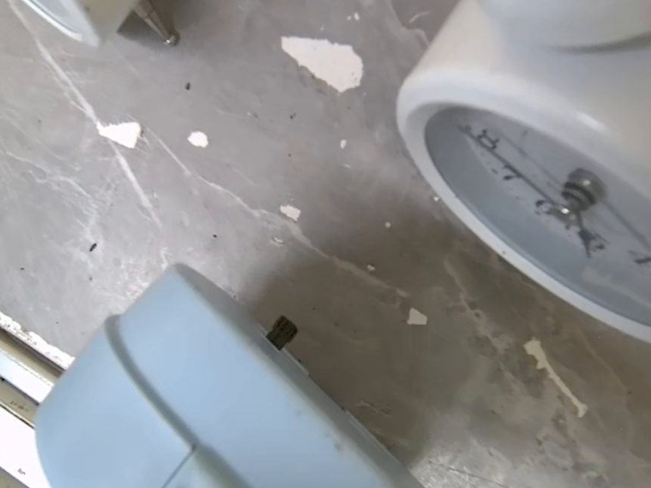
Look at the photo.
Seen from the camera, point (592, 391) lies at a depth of 5.9 inches.
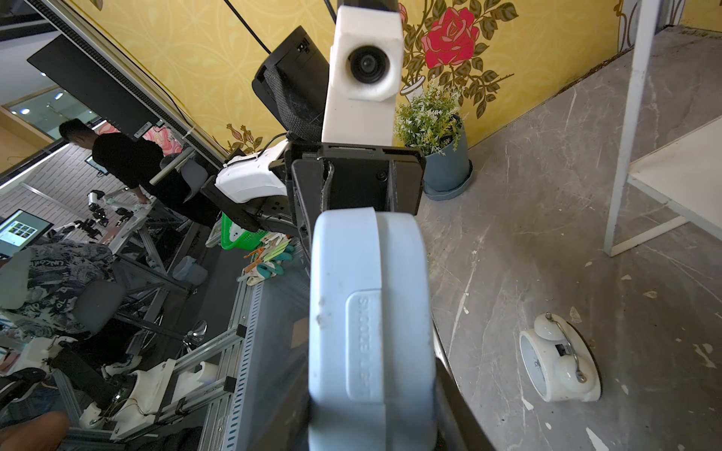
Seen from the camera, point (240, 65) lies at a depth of 20.5 inches.
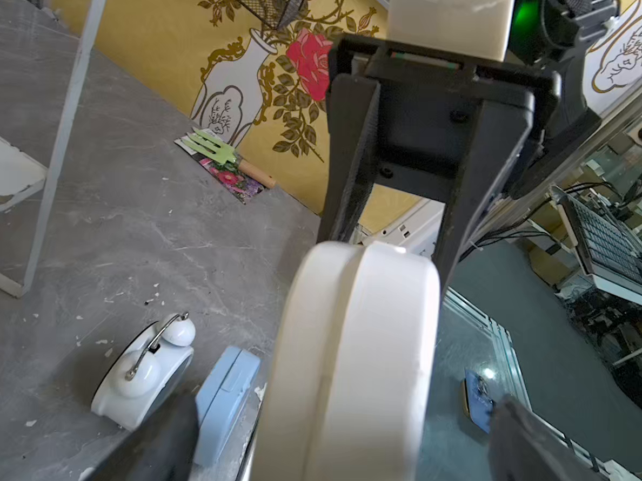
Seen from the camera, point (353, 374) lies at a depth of 3.3 inches.
